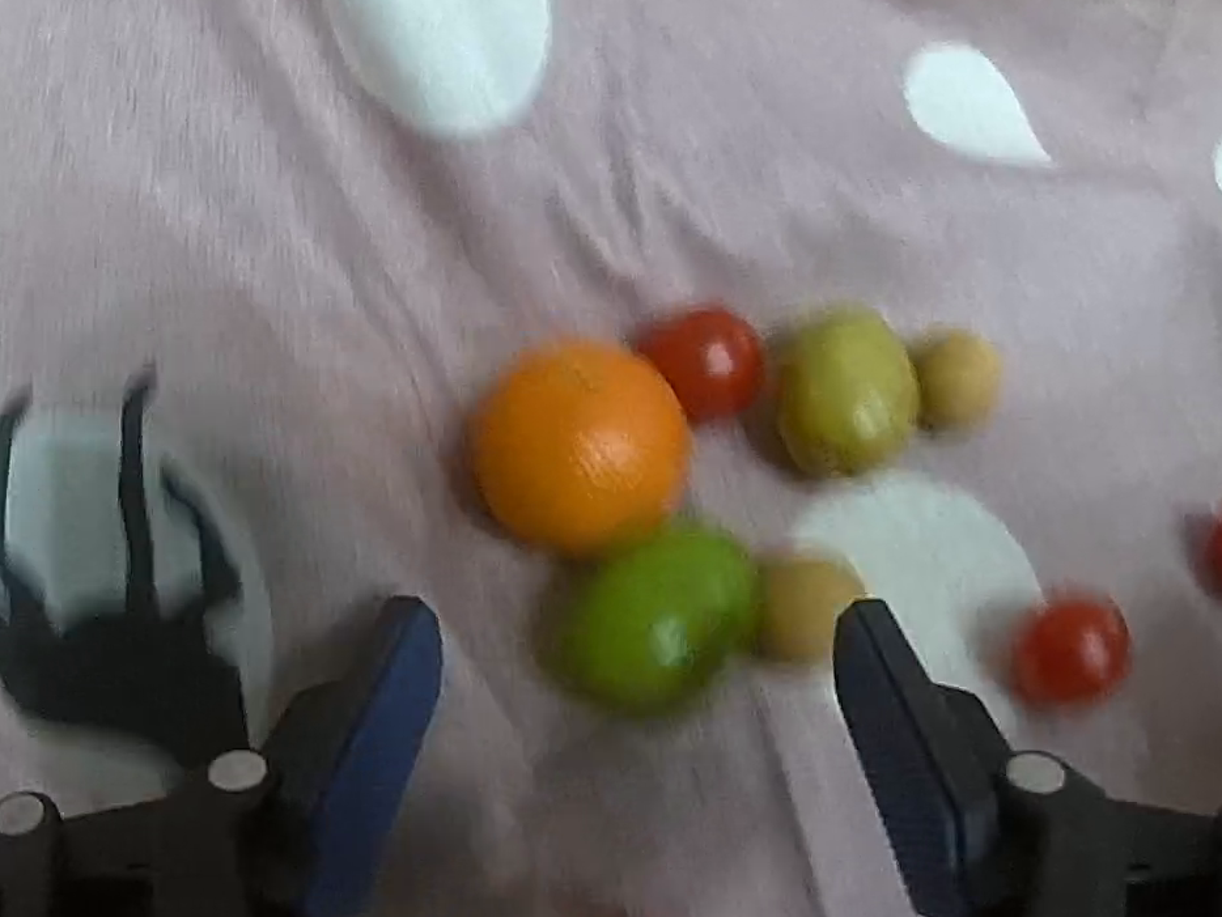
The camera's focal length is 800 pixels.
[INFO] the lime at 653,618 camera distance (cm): 13.9
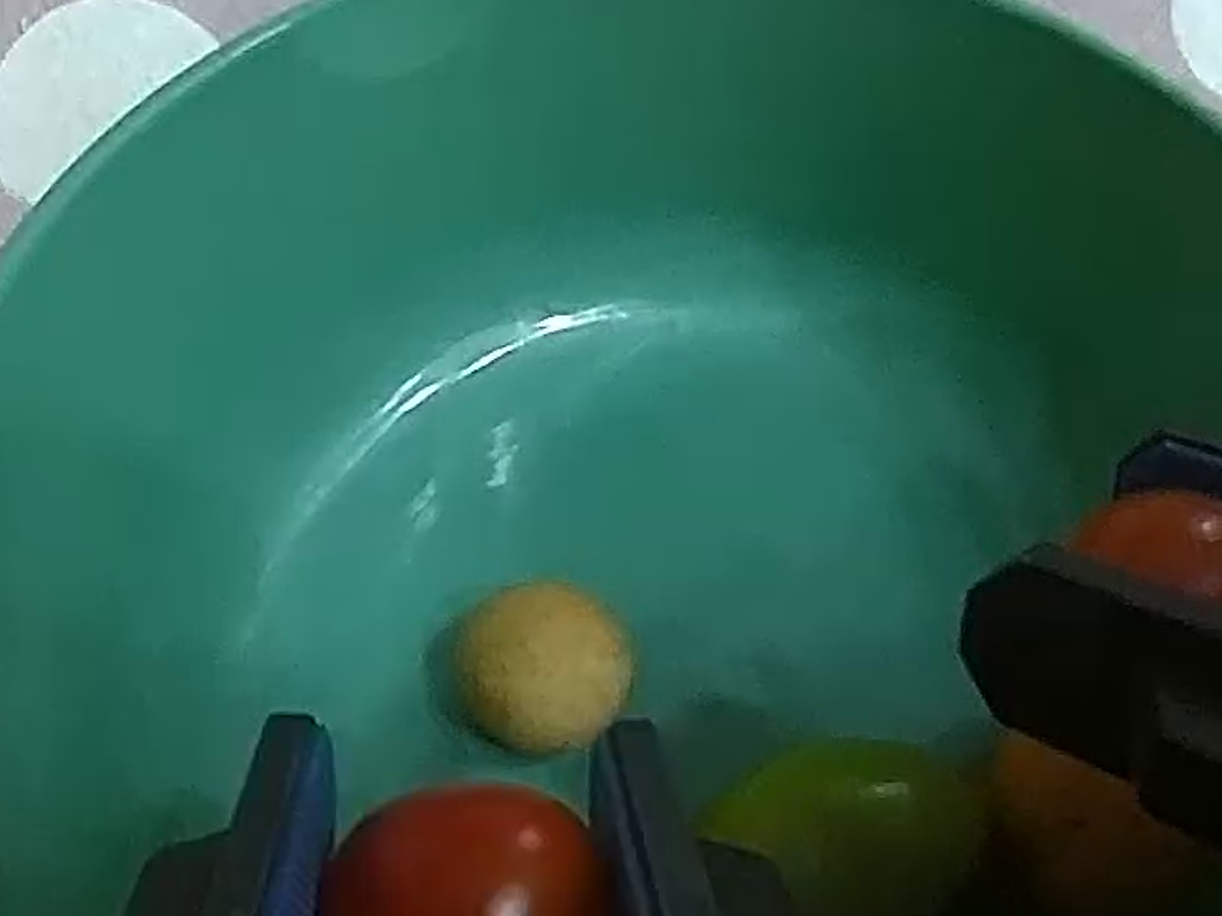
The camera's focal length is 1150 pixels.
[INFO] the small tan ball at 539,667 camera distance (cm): 16.6
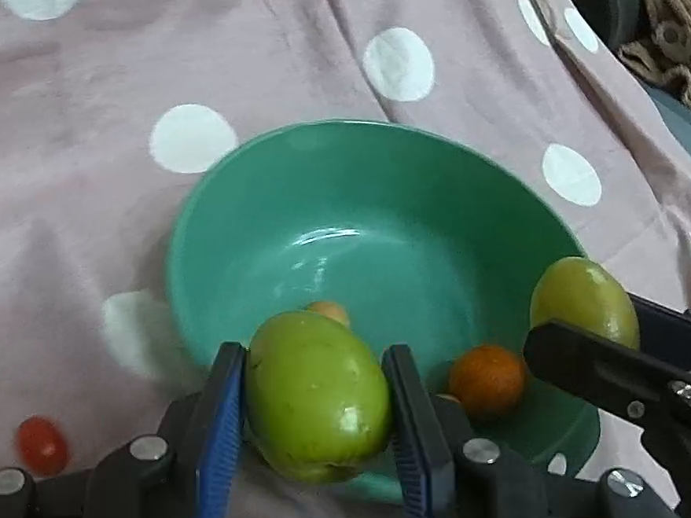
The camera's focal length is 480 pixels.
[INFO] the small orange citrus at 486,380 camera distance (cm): 22.1
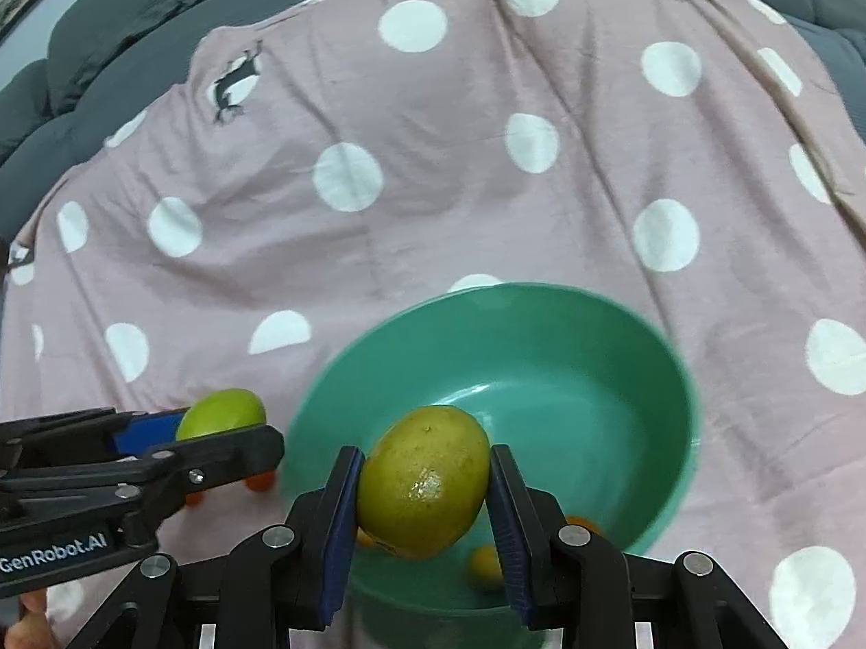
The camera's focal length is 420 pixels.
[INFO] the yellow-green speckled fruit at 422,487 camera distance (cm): 9.6
